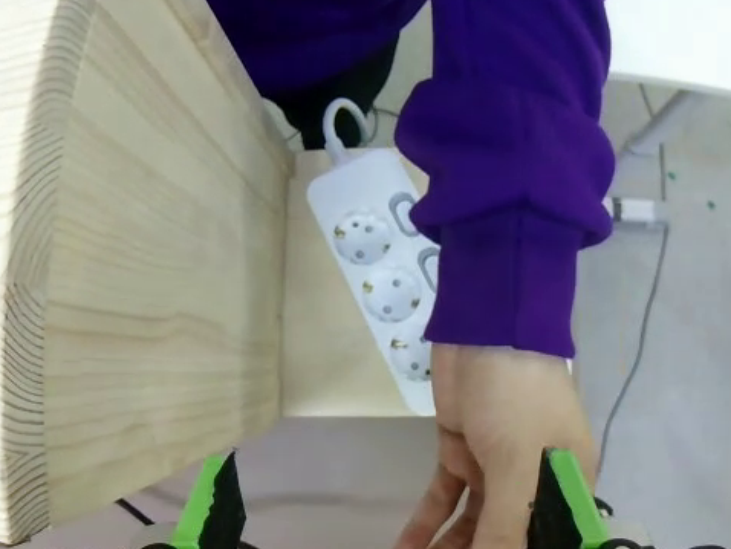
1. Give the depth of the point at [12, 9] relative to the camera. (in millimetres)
about 114 millimetres
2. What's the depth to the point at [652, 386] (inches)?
about 48.8 inches
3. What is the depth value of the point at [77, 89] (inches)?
about 5.1 inches
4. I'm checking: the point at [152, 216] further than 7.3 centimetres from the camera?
yes
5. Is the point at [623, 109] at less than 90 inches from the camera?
yes
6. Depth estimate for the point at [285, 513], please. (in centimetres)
about 42.0 centimetres
